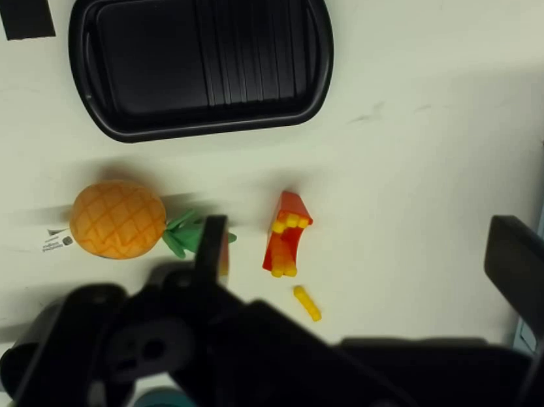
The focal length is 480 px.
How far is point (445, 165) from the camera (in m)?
0.543
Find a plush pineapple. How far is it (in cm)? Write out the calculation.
Pixel: (118, 213)
Opposite edges: (136, 184), (136, 256)
Apparent size = 256 - 184 = 72 px
True size ≈ 7.6 cm
Distance from the camera = focal length × true size / apparent size = 480 × 7.6 / 72 = 50.7 cm
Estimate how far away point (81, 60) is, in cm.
47.3
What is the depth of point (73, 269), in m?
0.586
